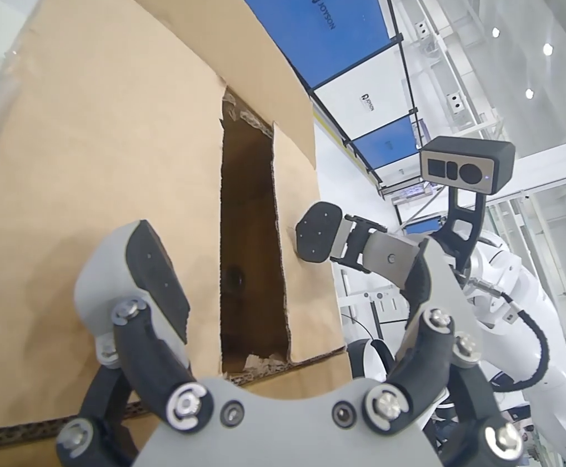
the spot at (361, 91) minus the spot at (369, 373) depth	1.41 metres.
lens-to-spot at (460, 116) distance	5.31 metres.
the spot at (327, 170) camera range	2.99 metres.
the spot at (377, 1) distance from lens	2.03 metres.
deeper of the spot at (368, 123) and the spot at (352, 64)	The spot at (368, 123).
